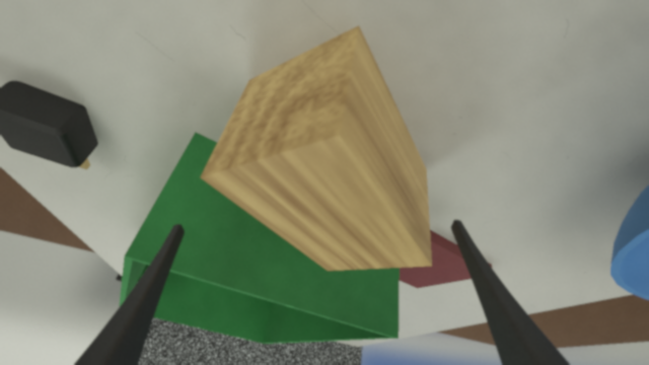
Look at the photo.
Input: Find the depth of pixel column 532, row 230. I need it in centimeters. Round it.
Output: 19 centimeters.
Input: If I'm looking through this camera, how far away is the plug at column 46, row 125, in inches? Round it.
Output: 6 inches.
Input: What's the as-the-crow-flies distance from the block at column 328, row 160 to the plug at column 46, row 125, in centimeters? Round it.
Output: 16 centimeters.
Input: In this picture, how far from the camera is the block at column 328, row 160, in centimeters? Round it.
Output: 8 centimeters.
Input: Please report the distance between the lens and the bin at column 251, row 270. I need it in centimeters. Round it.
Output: 15 centimeters.
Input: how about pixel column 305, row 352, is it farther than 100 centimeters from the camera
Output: No.
